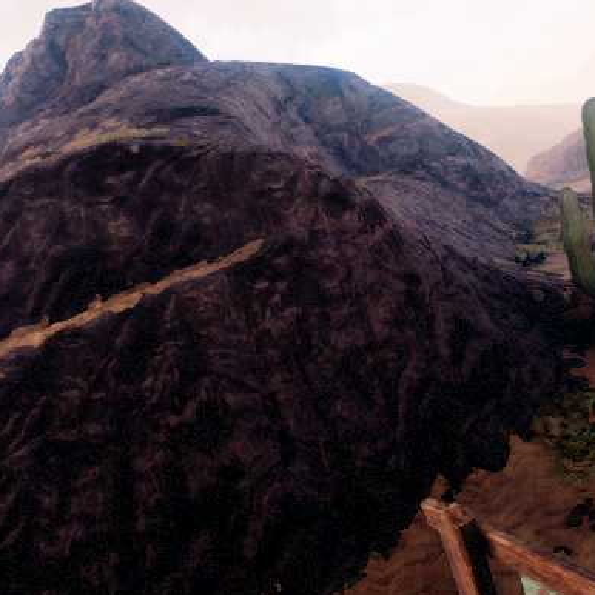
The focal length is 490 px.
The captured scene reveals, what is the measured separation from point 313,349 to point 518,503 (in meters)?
3.17

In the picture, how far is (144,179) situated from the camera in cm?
957

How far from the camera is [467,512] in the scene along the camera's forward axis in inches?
89.0

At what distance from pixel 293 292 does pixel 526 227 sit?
17.7 meters

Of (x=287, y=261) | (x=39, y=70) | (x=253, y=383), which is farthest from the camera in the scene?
(x=39, y=70)

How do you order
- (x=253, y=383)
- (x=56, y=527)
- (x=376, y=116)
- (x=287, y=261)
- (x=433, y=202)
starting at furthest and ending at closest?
(x=376, y=116), (x=433, y=202), (x=287, y=261), (x=253, y=383), (x=56, y=527)

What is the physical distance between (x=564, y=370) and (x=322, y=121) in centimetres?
2012

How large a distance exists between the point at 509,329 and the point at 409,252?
7.43 ft

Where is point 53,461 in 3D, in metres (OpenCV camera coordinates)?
(-2.60, 1.75, 4.90)

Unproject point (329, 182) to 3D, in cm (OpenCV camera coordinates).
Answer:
(52, -190, 888)

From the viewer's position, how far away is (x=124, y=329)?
6.18m

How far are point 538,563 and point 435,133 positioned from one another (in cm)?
2761

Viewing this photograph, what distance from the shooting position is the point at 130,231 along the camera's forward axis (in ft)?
28.6

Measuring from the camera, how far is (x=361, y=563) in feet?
17.0

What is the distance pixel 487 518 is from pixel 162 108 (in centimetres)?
1591

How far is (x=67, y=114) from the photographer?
18.8 metres

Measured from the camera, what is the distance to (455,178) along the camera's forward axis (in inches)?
943

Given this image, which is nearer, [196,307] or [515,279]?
[196,307]

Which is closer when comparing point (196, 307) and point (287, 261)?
point (196, 307)

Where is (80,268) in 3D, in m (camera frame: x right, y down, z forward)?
(-3.66, -0.45, 8.26)

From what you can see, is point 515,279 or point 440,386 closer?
point 440,386

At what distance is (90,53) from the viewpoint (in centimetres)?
2783

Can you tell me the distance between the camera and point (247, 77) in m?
23.0
